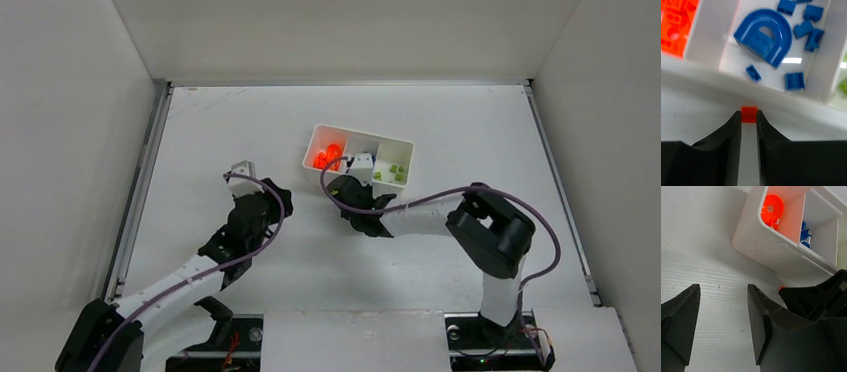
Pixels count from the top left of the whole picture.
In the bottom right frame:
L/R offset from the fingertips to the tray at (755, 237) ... 3.6 cm right
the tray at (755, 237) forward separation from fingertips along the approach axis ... 10.1 cm
